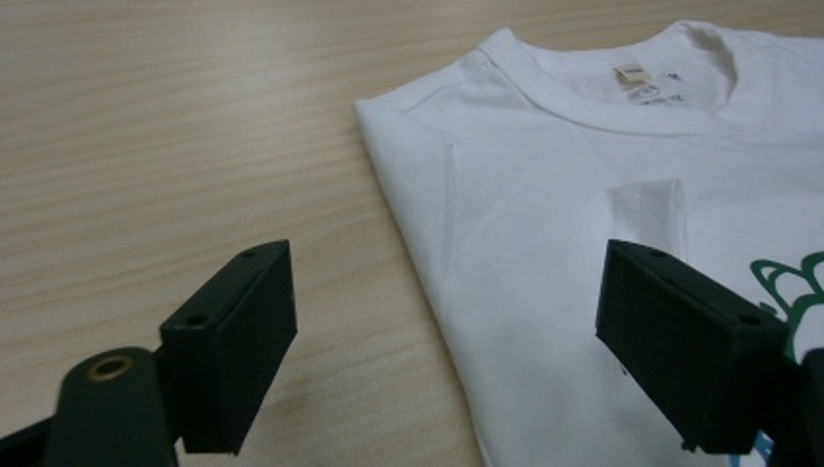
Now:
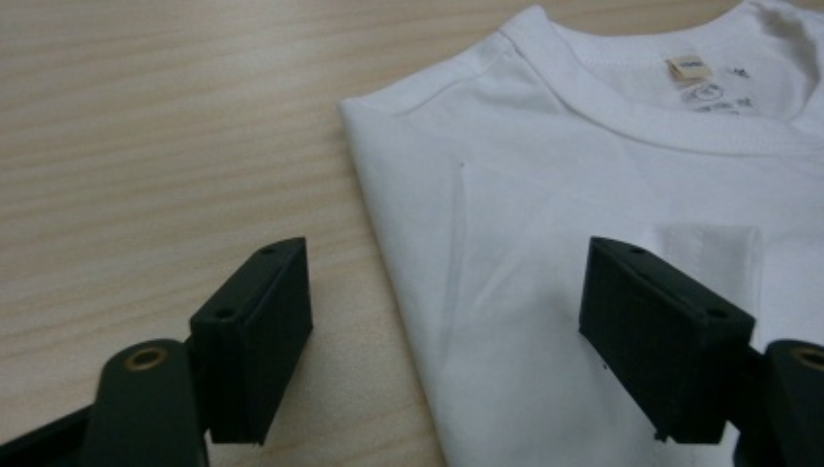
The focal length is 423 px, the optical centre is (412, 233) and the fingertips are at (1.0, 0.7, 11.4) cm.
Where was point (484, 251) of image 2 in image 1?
[471, 206]
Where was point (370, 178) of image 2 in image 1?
[380, 155]
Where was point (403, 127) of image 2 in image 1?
[404, 120]
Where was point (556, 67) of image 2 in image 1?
[524, 74]
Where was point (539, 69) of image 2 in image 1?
[510, 76]
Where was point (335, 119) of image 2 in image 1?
[349, 118]
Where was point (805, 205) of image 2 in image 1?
[725, 171]
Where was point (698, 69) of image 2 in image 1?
[640, 74]
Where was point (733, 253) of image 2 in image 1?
[661, 199]
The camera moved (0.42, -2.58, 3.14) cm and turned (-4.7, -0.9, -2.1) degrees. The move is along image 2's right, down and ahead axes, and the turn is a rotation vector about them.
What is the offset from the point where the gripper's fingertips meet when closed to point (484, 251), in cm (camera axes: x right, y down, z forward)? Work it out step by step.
Same point in image 1: (471, 206)
Lens distortion: small
Without the rotation = (471, 206) rotated by (4.7, 0.9, 2.1) degrees = (480, 173)
Shift in y = 173 − 251 = -78 px
Pixels from centre = 173 − 233 = -60 px
Depth = (focal length × move down − pixels from centre × move ahead) ÷ shift = (423 × (-2.58) − (-60) × 3.14) ÷ (-78) = (-1091.34 − (-188.4)) ÷ (-78) = -902.94 ÷ (-78) = 11.6 cm
Right of the camera = (x − centre x) × depth ÷ focal length = (484 − 412) × 11.6 ÷ 423 = 2.0 cm
Down from the camera = (y − centre y) × depth ÷ focal length = (251 − 233) × 11.6 ÷ 423 = 0.5 cm
Offset = (right, down, depth) − fingertips = (2.0, 0.5, 11.6) − (1.0, 0.7, 11.4) = (1.0, -0.2, 0.2) cm
If I closed now, would that point be between the fingertips? yes
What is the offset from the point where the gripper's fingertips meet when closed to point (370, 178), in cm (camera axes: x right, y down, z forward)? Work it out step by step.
Same point in image 1: (380, 155)
Lens distortion: small
Without the rotation = (380, 155) rotated by (4.7, 0.9, 2.1) degrees = (390, 118)
Shift in y = 118 − 178 = -60 px
Pixels from centre = 118 − 233 = -115 px
Depth = (focal length × move down − pixels from centre × move ahead) ÷ shift = (423 × (-2.58) − (-115) × 3.14) ÷ (-60) = (-1091.34 − (-361.1)) ÷ (-60) = -730.24 ÷ (-60) = 12.2 cm
Right of the camera = (x − centre x) × depth ÷ focal length = (370 − 412) × 12.2 ÷ 423 = -1.2 cm
Down from the camera = (y − centre y) × depth ÷ focal length = (178 − 233) × 12.2 ÷ 423 = -1.6 cm
Offset = (right, down, depth) − fingertips = (-1.2, -1.6, 12.2) − (1.0, 0.7, 11.4) = (-2.2, -2.3, 0.8) cm
If I closed now, would that point be between the fingertips? no
